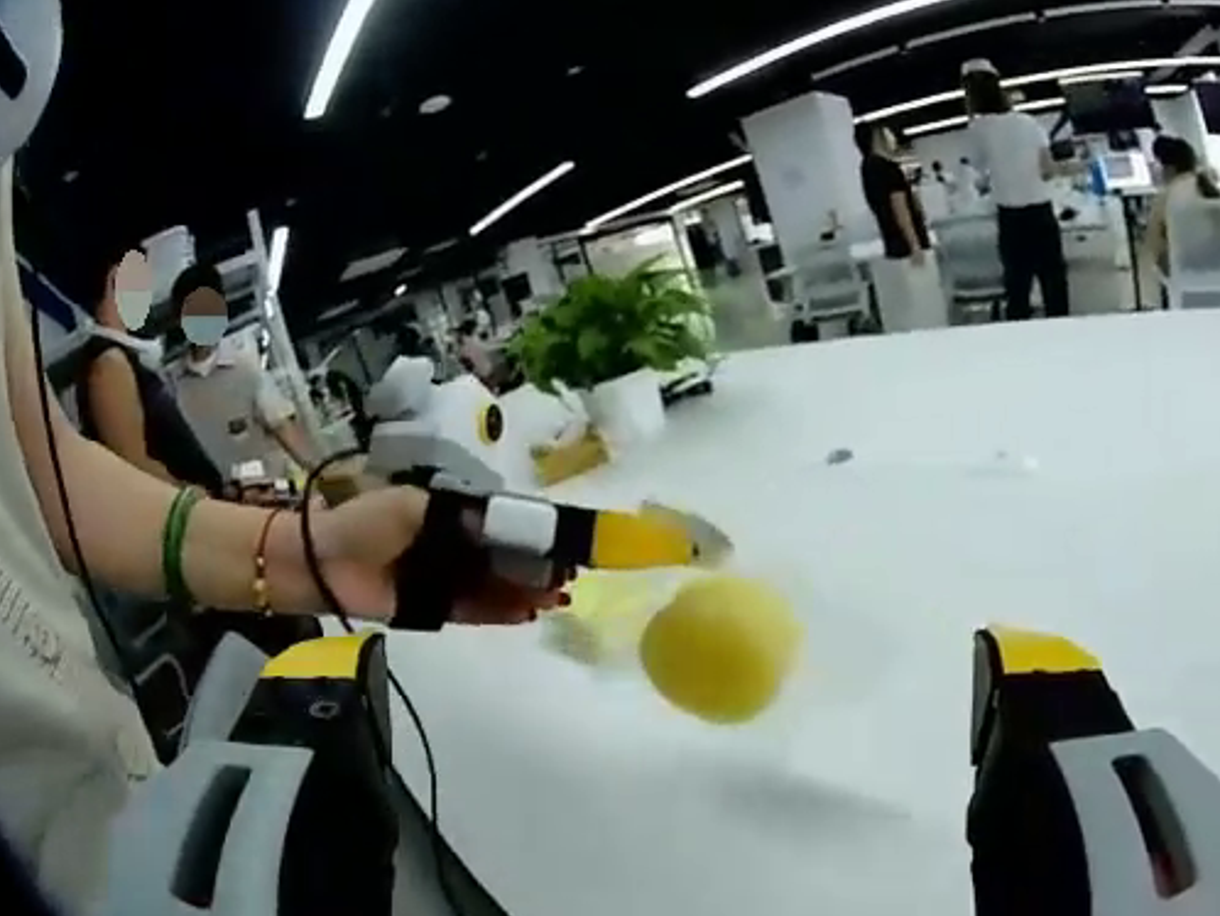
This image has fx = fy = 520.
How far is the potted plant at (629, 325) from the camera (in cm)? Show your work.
Physical size ≈ 29.4 cm
Edge pixels: (578, 391), (675, 268)
Size in the image = sqrt((675 - 578)^2 + (391 - 268)^2) = 157 px
Depth = focal length * physical size / size in the image = 520 * 29.4 / 157 = 97.4 cm
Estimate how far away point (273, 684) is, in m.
0.068
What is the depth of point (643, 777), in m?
0.284
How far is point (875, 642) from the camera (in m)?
0.338
